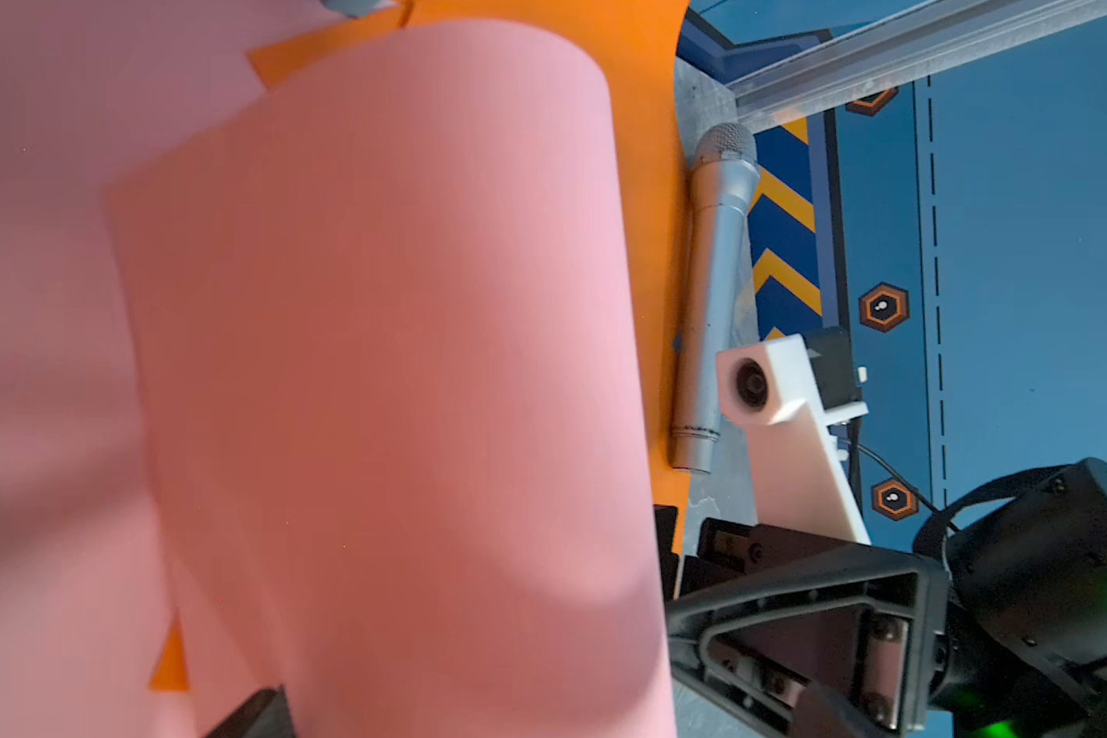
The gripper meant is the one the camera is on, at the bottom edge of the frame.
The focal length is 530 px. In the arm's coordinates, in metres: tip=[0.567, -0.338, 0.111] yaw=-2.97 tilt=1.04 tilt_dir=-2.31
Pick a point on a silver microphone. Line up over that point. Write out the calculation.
Silver microphone: pixel (727, 175)
Where the gripper would land: (293, 630)
Offset right in the picture ≈ 0.275 m
Offset up in the picture ≈ 0.229 m
Picture right, in the arm's axes = (cos(yaw), sin(yaw)) = (cos(-2.97), sin(-2.97)) = (-0.985, -0.171)
Picture up, in the arm's axes = (-sin(yaw), cos(yaw)) = (0.171, -0.985)
Move = offset right × picture right + offset up × picture up = 0.275 × (-0.985, -0.171) + 0.229 × (0.171, -0.985) = (-0.232, -0.273) m
Goal = tip + move = (0.567, -0.338) + (-0.232, -0.273) = (0.335, -0.611) m
Length of the move = √((-0.232)² + (-0.273)²) = 0.358 m
Lined up already (within 0.02 m)? 0.358 ≥ 0.02, so no
